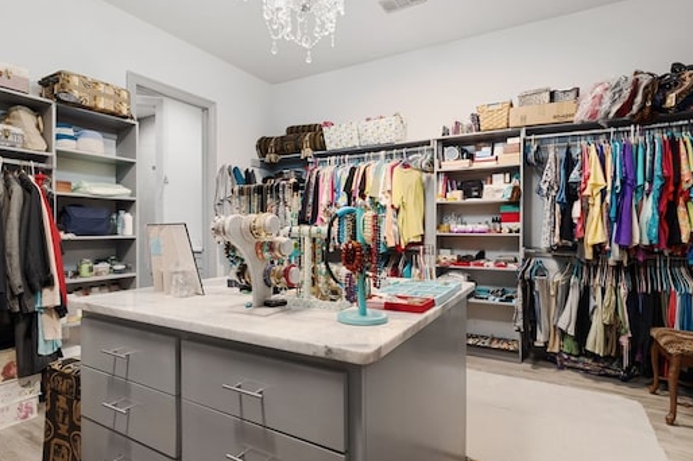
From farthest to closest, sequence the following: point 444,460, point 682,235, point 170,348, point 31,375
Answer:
point 682,235
point 31,375
point 444,460
point 170,348

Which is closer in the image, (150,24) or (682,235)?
(682,235)

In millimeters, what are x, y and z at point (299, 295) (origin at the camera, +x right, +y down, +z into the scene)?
(-176, 244, 1478)

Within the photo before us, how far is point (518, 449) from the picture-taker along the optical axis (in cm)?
224

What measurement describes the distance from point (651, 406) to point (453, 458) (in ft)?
6.27

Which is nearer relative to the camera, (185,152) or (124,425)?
(124,425)

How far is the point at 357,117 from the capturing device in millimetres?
4751

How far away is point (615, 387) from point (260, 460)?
123 inches

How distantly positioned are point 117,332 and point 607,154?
354 centimetres

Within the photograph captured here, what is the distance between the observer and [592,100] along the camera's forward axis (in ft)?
10.8

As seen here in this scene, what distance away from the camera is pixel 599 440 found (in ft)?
7.69

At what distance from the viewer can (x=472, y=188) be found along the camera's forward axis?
3.93 m

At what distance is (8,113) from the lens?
8.59 ft

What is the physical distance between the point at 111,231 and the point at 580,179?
385cm

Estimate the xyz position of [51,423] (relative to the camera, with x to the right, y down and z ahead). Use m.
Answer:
(-1.32, 0.86, 1.72)

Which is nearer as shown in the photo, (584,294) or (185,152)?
(584,294)

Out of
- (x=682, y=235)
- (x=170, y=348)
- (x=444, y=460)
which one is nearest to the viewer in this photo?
(x=170, y=348)

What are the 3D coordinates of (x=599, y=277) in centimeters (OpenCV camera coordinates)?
(206, 38, 335)

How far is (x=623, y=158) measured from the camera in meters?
3.17

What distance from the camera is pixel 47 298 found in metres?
2.46

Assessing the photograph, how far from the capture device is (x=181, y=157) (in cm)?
484

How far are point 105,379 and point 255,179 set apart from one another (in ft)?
12.0

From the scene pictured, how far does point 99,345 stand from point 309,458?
97 cm
